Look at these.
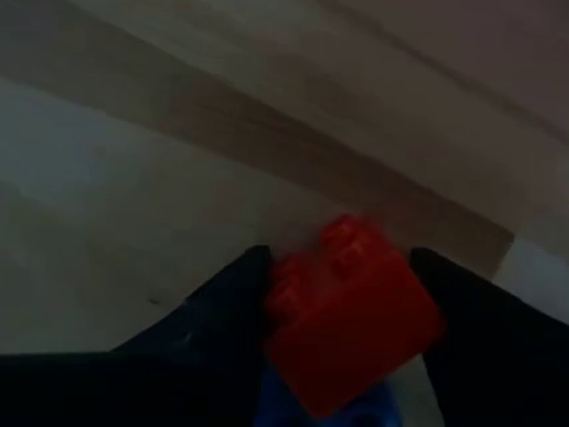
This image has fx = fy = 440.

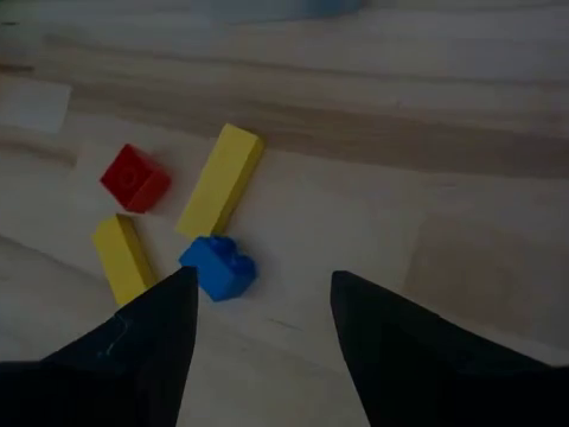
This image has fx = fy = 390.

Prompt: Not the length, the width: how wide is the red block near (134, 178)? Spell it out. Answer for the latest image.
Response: thirty-nine millimetres

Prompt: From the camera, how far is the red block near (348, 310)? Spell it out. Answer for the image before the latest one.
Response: seventy-six millimetres

